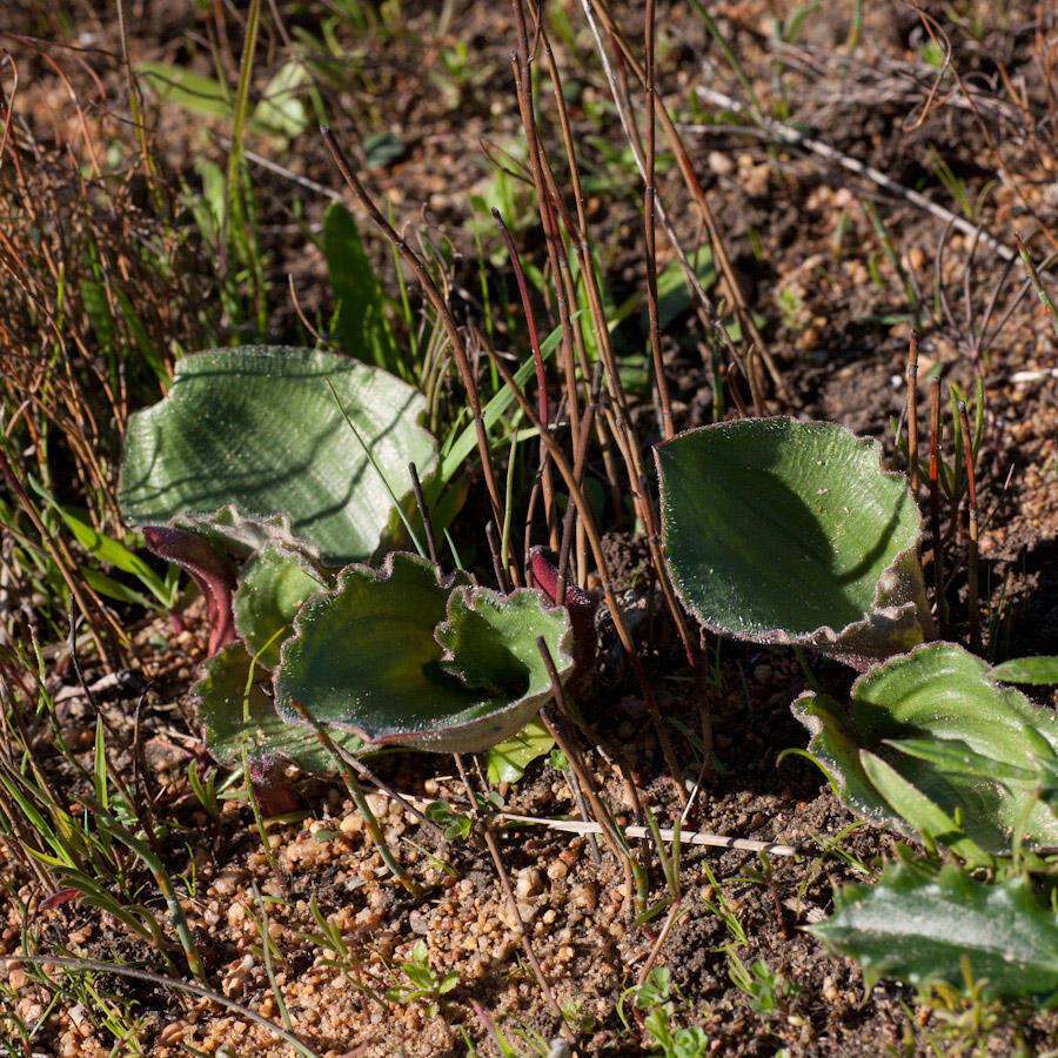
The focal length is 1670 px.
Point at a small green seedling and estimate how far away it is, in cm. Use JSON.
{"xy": [422, 982], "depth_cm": 31.3}
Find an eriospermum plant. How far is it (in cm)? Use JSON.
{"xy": [794, 537], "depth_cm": 33.9}
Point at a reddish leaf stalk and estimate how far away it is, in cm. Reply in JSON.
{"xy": [973, 530], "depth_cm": 33.6}
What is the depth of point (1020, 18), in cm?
46.8
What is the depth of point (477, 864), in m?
0.337
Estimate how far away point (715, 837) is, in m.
0.327
